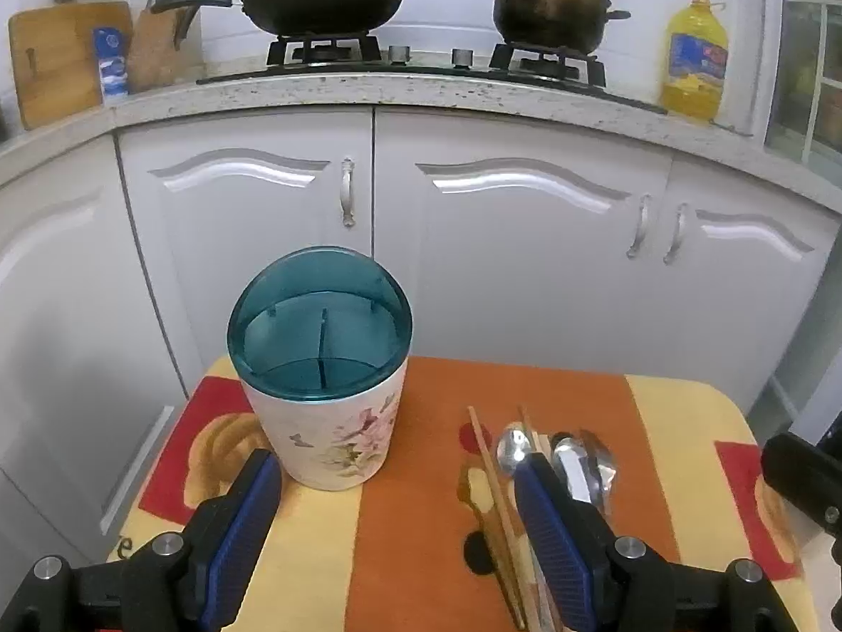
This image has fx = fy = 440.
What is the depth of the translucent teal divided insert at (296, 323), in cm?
29.3
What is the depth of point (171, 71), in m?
0.787
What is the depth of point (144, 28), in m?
0.691
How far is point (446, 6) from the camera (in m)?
0.836
